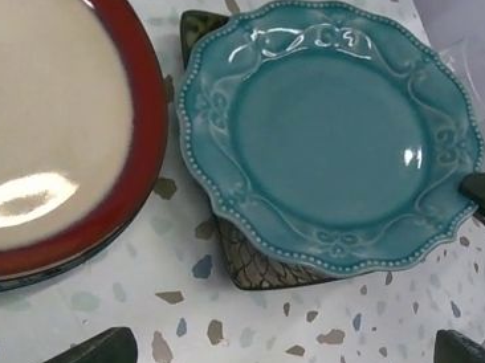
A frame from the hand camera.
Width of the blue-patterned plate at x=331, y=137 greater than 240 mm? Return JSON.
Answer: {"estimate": false}
